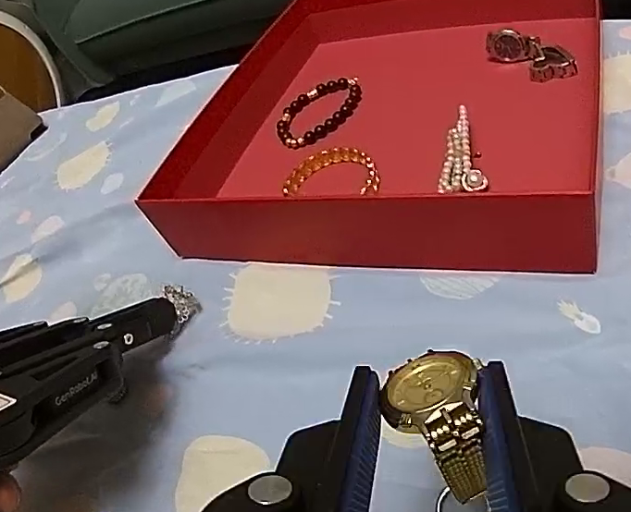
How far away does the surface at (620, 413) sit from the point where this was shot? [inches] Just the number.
7.1
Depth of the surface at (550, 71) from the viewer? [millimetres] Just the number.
316
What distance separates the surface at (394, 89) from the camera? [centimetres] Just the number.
37.5
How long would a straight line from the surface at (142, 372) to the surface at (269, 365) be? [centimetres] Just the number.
8.1
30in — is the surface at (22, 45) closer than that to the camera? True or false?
false
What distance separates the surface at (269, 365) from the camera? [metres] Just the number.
0.263
